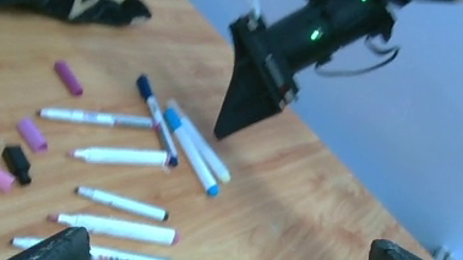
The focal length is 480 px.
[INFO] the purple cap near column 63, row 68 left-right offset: left: 0.175 m
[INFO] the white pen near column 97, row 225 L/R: left
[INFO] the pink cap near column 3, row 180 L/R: left
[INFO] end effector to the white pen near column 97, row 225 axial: 0.132 m
